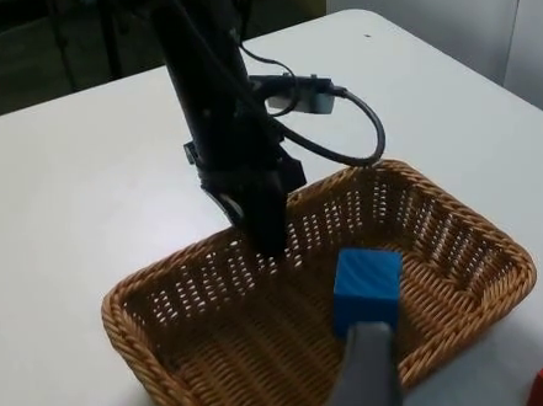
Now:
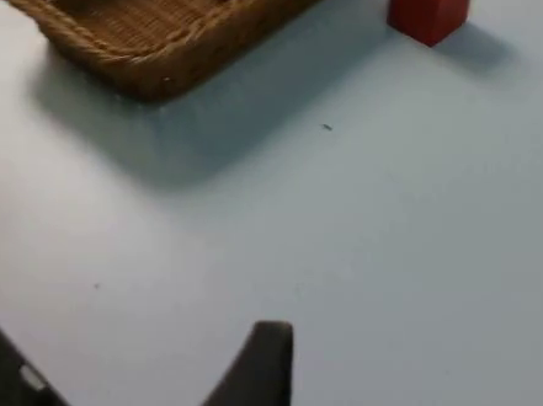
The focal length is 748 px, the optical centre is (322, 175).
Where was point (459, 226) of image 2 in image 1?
out of view
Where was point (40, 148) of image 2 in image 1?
out of view
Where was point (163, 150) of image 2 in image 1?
out of view
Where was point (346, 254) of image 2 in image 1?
out of view
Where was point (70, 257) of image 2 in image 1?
out of view
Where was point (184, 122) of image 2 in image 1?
out of view
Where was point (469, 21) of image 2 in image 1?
out of view
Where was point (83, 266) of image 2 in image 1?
out of view
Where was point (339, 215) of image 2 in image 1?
out of view
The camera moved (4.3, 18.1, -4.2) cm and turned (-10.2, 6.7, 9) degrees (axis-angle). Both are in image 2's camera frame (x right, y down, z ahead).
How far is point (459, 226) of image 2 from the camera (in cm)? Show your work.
In image 1: out of view, so can't triangulate
Depth by eye ≈ 48.6 cm
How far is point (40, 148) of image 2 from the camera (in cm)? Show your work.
In image 1: out of view, so can't triangulate
Depth by eye ≈ 53.8 cm
